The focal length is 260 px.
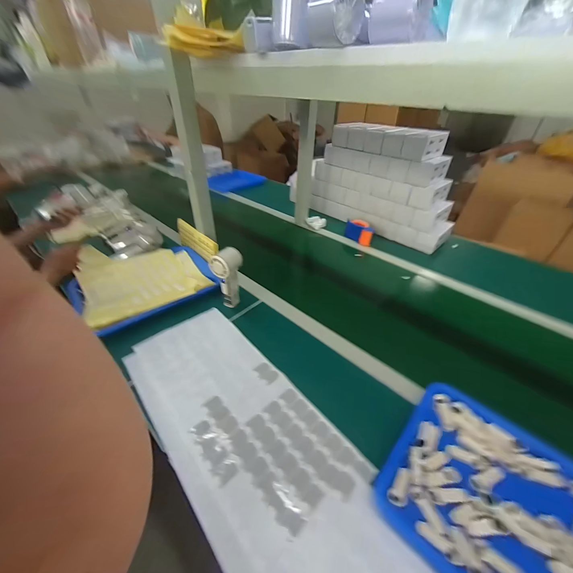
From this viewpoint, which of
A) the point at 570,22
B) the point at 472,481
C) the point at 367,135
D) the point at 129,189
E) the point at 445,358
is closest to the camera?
the point at 570,22

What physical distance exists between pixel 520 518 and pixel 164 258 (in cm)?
88.3

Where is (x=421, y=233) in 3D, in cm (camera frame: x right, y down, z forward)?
(47.4, -18.7, 89.8)

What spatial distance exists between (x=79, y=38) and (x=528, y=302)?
5.350ft

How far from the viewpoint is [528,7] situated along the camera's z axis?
26.7 centimetres

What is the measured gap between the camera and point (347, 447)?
409 millimetres

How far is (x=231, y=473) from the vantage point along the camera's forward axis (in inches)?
14.83

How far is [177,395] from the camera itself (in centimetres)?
45.2

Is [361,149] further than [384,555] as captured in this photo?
Yes

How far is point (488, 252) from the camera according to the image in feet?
2.939

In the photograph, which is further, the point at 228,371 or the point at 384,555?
the point at 228,371

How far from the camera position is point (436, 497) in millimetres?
357

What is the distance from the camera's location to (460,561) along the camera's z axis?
0.310m

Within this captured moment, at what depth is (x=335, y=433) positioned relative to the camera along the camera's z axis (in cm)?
42.3

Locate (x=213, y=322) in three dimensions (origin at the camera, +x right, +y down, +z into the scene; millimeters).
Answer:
(-166, 83, 580)

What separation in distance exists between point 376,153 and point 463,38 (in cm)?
66.3

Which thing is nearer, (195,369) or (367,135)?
(195,369)

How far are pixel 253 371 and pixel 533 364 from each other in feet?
1.962

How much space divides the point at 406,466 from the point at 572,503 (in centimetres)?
22.0

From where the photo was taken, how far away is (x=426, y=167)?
0.803 m

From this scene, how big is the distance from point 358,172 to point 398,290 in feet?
1.536

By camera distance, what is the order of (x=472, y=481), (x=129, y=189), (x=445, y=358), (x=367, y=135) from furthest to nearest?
(x=129, y=189) → (x=367, y=135) → (x=445, y=358) → (x=472, y=481)

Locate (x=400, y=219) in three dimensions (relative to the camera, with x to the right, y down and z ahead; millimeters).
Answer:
(420, -245, 941)
